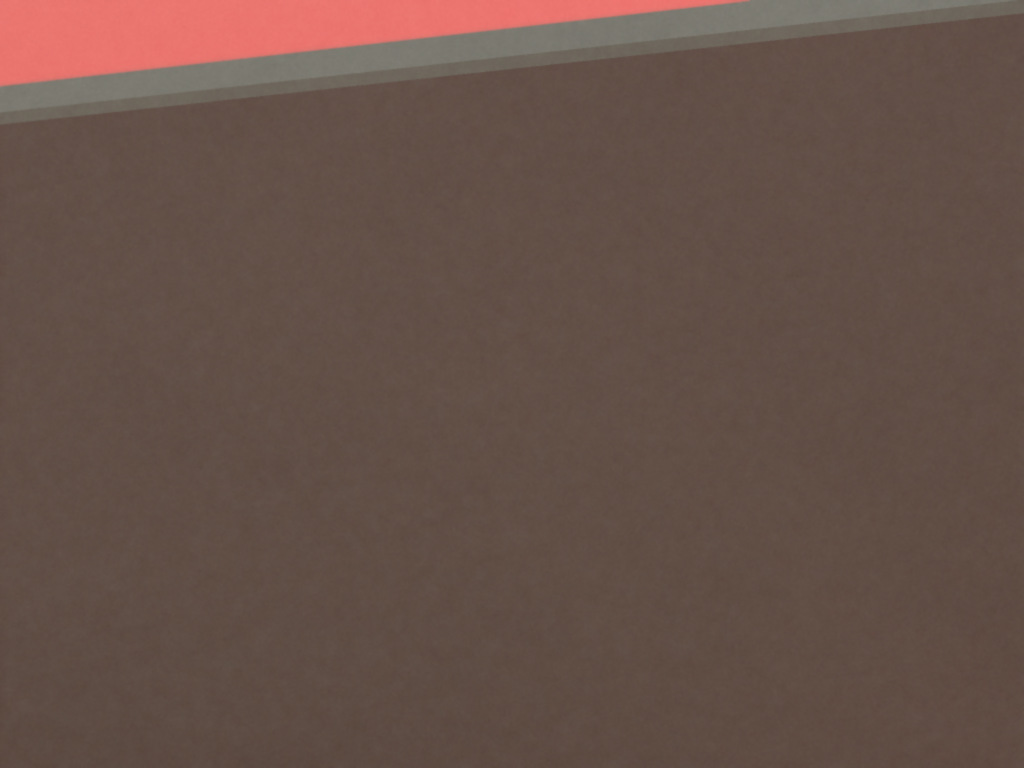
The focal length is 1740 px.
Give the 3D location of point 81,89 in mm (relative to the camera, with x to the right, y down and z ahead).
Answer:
(-50, -34, 203)

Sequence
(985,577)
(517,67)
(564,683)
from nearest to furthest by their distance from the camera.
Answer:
(517,67), (985,577), (564,683)

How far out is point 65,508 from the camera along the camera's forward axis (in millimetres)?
249

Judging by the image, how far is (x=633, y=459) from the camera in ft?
0.754

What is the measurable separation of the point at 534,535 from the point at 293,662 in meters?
0.050

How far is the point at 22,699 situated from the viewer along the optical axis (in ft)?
0.927

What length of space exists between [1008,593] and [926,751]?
0.126 feet

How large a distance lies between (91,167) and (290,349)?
0.113ft

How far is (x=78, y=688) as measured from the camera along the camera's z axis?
27.9cm

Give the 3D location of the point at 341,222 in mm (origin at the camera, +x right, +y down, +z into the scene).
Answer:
(-20, -19, 208)

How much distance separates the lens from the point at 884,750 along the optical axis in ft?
0.877

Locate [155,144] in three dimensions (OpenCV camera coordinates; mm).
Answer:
(-41, -28, 203)

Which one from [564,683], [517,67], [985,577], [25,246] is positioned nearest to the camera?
[517,67]

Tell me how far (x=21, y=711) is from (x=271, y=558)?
63 mm

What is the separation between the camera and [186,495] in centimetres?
24.4

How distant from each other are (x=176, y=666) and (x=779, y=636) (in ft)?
0.307

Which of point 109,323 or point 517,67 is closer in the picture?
point 517,67

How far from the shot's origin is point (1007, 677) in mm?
252

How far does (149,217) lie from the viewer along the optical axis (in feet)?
0.690

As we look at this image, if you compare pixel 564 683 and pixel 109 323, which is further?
pixel 564 683

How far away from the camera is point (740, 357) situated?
0.216 metres

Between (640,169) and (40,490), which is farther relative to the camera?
(40,490)
